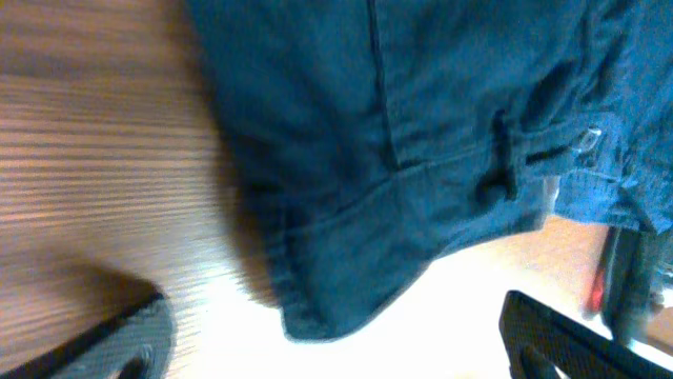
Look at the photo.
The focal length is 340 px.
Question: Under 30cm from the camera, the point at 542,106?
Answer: yep

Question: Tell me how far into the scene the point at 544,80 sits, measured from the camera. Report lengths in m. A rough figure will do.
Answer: 0.18m

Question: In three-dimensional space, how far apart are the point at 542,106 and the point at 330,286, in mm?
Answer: 146mm

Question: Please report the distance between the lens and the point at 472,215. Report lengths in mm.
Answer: 168mm

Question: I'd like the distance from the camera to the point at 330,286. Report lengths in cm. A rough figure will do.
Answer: 13cm

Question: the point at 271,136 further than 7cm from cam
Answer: yep

